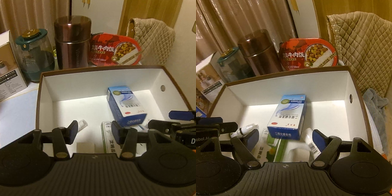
Query: What's the camera depth reading for the barcode at pixel 314,150? Roughly is fine.
Result: 215 millimeters
Query: What's the camera depth reading for the spot at 336,39? Roughly is fine.
Result: 370 millimeters
Query: What's the camera depth reading for the spot at 212,114? Roughly is fine.
Result: 241 millimeters
Query: What's the camera depth reading for the spot at 266,149? Roughly is fine.
Result: 229 millimeters
Query: What's the camera depth reading for the spot at 274,122? Roughly is fine.
Result: 223 millimeters
Query: What's the camera depth reading for the spot at 278,156? Roughly is fine.
Result: 221 millimeters
Query: Please determine how far apart the barcode at pixel 314,150 and the spot at 336,39 are. Roughly is fine.
Result: 387 millimeters
